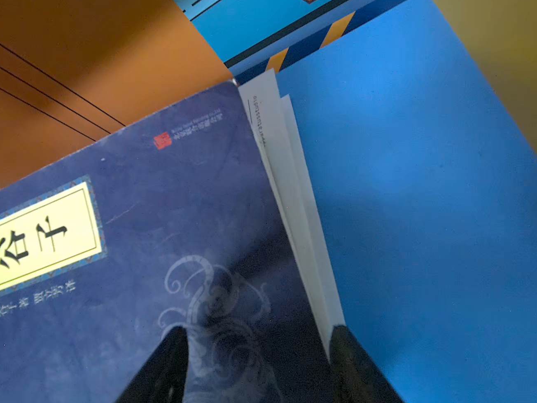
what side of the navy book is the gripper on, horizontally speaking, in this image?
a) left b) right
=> b
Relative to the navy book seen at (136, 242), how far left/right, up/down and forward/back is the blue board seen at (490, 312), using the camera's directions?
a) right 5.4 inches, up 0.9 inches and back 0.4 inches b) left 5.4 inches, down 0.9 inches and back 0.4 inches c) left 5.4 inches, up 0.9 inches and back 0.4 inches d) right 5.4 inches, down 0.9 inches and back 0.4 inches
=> d
